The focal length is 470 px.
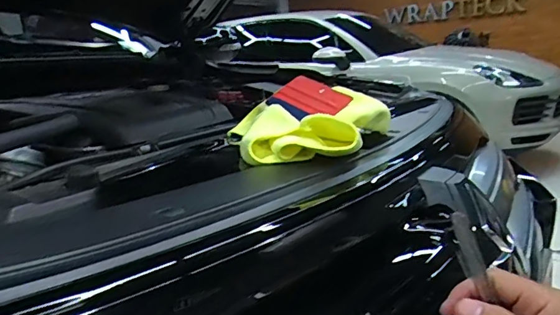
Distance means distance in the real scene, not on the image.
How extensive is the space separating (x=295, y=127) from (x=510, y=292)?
0.915ft

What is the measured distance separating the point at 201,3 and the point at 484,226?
1.337 meters

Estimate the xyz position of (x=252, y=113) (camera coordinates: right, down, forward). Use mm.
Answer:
(-39, -62, 673)

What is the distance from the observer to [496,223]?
532mm

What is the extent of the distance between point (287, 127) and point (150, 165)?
7.01 inches

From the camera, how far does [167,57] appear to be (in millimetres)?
1653

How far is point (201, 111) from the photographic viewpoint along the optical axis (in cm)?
95.0

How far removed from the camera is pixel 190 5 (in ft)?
5.256

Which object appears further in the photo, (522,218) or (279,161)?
(522,218)

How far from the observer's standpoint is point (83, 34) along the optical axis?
1884mm

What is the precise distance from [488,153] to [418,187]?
42.9cm

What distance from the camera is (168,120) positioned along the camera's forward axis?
0.876m

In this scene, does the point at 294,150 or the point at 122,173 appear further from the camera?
the point at 122,173

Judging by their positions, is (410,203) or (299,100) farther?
(299,100)

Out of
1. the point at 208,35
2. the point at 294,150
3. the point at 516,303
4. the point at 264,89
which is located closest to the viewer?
the point at 516,303

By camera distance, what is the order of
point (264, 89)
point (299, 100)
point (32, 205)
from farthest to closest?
1. point (264, 89)
2. point (299, 100)
3. point (32, 205)

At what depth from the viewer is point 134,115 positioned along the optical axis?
0.875 m

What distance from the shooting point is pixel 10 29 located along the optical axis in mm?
2140

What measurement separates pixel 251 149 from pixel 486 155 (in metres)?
0.556

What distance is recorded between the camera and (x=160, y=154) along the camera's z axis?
0.609m

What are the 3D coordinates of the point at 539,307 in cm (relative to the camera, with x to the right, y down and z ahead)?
(16.7, 9.7, 30.5)

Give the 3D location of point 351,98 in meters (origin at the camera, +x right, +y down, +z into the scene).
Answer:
(0.091, -0.075, 0.605)

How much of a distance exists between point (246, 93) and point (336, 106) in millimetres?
809
